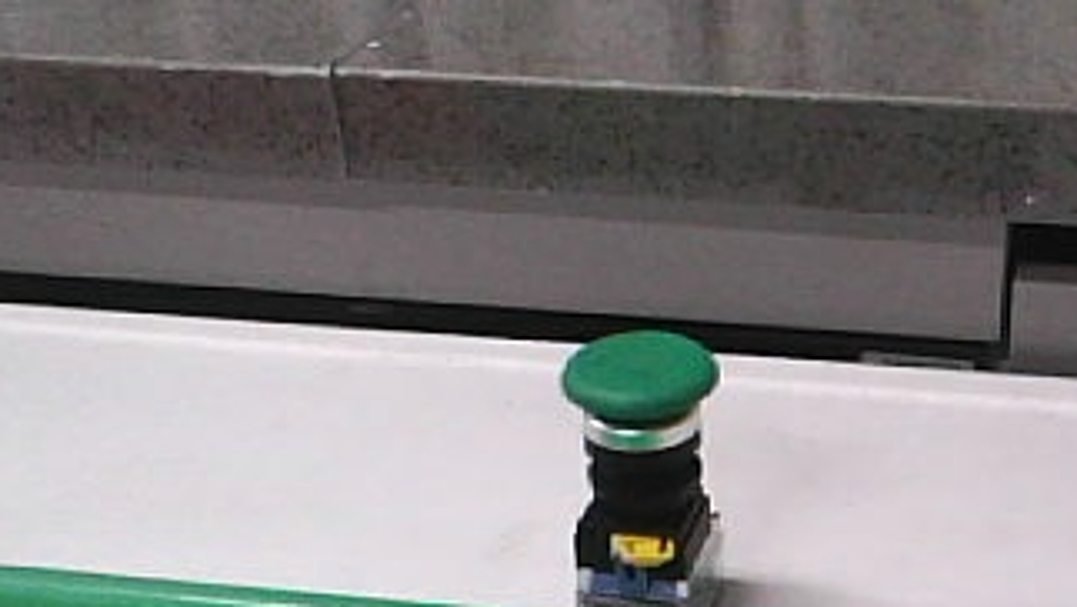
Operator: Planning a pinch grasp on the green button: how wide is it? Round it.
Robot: around 4 centimetres
